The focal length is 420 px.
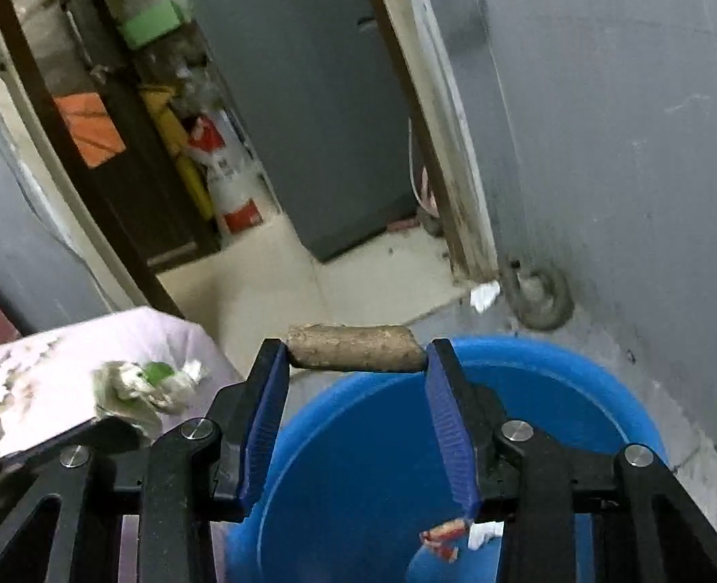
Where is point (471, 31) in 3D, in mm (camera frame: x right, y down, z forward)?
(199, -439, 600)

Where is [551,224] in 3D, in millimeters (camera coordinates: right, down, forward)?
(375, -122, 745)

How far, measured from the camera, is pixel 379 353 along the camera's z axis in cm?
11.8

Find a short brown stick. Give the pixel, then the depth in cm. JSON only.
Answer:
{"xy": [353, 349], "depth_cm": 11.9}

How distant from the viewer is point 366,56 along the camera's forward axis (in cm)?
93.0

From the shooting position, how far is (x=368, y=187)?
1129mm

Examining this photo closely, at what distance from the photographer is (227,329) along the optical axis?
1178 millimetres

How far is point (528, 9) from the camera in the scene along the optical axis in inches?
18.44

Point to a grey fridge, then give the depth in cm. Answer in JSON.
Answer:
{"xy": [307, 109], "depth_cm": 96.3}

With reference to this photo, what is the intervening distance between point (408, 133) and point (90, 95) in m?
1.097

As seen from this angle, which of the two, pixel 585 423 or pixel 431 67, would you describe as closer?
pixel 585 423

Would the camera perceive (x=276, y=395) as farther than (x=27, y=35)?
No

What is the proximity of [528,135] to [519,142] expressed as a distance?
4.5 centimetres

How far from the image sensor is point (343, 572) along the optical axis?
1.025ft

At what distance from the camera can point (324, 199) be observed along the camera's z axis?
111.6 centimetres

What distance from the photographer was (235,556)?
0.726 ft

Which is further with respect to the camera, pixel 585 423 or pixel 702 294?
pixel 702 294

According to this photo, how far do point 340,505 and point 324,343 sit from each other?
262mm

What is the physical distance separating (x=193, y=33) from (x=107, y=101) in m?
0.507

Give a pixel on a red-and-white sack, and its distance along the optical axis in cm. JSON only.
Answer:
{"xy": [229, 184], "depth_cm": 150.7}
